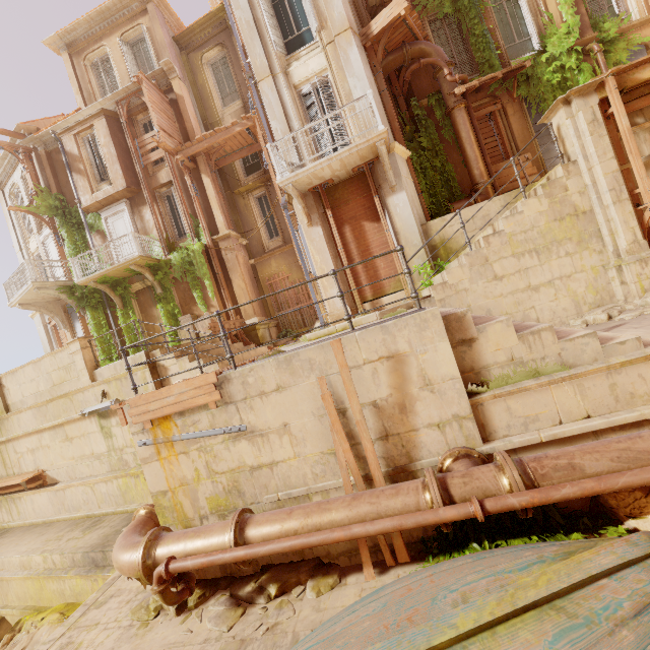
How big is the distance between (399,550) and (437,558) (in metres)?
0.51

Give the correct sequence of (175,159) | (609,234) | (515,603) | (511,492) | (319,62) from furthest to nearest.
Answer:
(175,159) > (319,62) > (609,234) > (511,492) > (515,603)

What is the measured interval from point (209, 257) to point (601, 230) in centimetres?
1447

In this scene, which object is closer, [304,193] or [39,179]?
[304,193]

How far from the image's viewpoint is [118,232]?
16.5 m

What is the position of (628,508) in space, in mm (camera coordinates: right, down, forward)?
(3635, 2198, 3896)

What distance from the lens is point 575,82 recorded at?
11.1m

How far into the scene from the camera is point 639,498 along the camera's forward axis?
12.7 ft

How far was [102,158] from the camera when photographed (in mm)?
16281

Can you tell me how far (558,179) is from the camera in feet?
22.5

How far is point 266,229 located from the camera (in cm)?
1720

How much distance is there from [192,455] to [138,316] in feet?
44.2

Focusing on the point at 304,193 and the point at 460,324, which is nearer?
the point at 460,324

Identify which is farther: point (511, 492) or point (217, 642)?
point (217, 642)

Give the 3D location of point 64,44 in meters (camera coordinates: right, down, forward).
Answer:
(-13.03, -14.04, 16.25)

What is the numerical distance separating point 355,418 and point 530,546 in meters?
2.23

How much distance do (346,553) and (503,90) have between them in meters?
14.8

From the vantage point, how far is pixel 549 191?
6910mm

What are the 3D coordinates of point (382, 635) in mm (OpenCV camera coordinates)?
(495, 2676, 2803)

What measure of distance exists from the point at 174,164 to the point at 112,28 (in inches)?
291

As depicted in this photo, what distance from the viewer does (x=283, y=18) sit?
1084 centimetres

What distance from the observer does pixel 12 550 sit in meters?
9.96

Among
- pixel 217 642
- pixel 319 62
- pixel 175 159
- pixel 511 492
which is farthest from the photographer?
pixel 175 159
